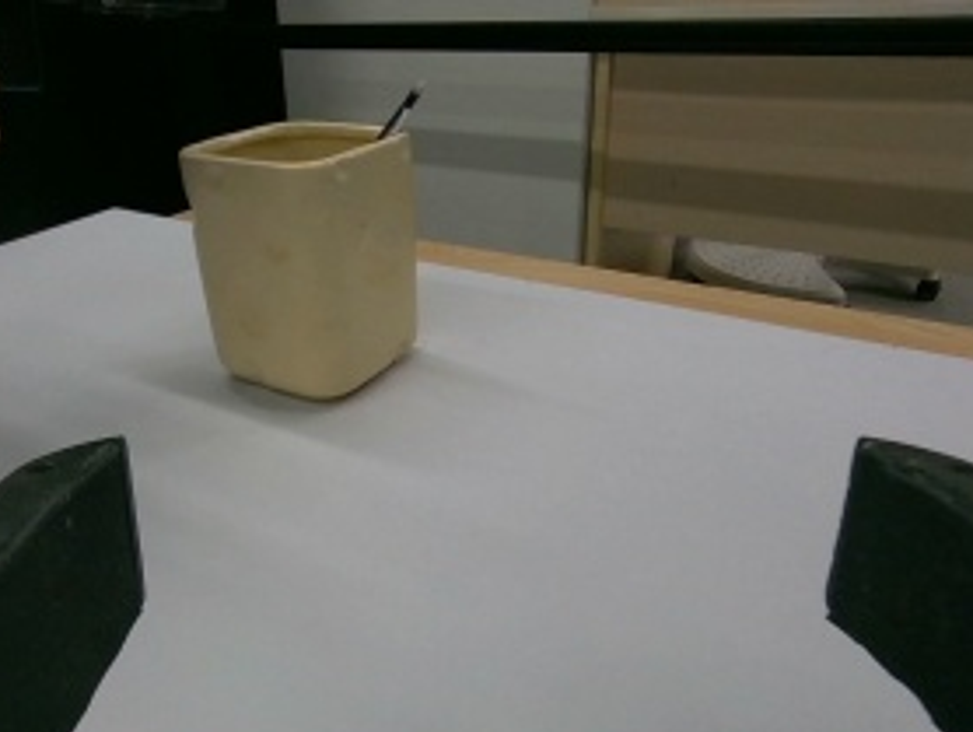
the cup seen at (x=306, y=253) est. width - 0.099 meters.
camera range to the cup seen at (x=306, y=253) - 0.309 meters.
